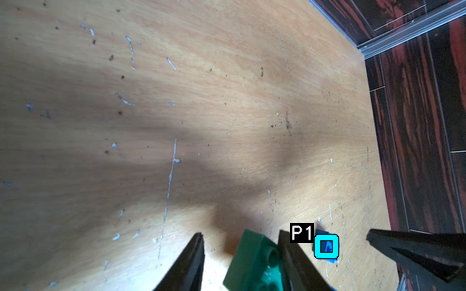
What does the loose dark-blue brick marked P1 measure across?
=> 4 cm, roughly.
